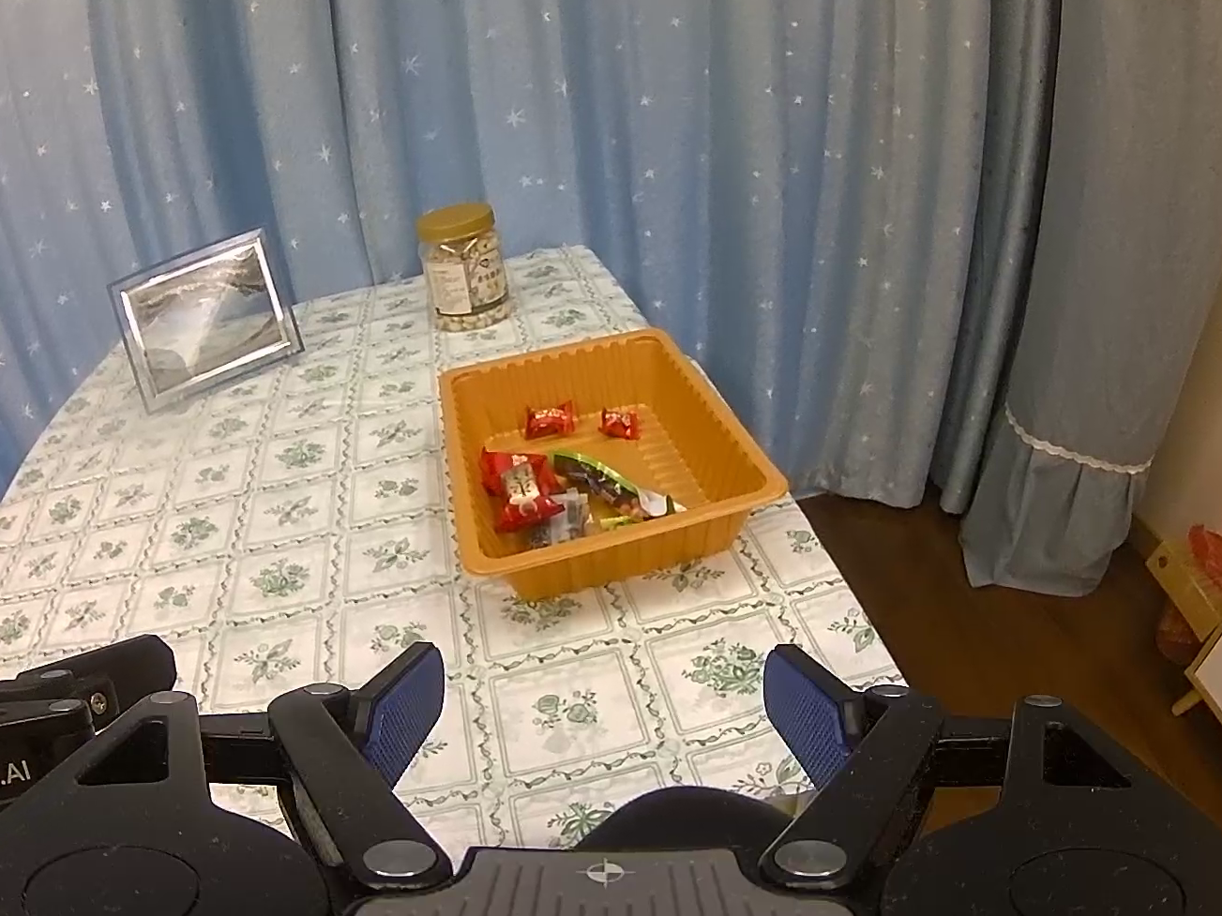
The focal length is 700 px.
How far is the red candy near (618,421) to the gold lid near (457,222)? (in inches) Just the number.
13.6
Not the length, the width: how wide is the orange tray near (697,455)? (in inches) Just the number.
8.4
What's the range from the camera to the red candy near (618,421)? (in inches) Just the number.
24.3
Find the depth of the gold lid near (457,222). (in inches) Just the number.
30.2
